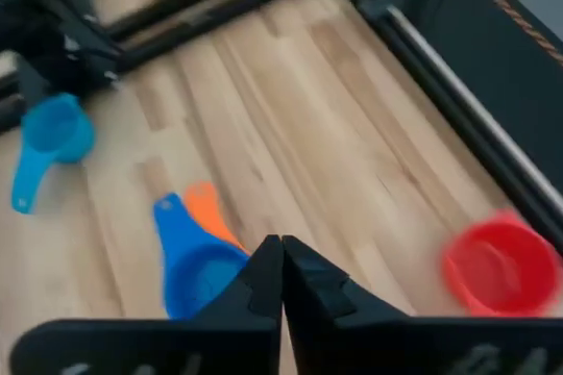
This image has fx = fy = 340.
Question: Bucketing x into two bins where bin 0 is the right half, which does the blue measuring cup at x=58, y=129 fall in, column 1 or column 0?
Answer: column 1

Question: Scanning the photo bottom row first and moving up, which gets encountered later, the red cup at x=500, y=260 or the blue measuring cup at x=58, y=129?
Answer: the blue measuring cup

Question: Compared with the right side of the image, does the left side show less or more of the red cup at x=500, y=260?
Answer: less

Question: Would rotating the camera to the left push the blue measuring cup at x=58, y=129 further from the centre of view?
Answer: no

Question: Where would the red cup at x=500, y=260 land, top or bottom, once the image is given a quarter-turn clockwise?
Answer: bottom

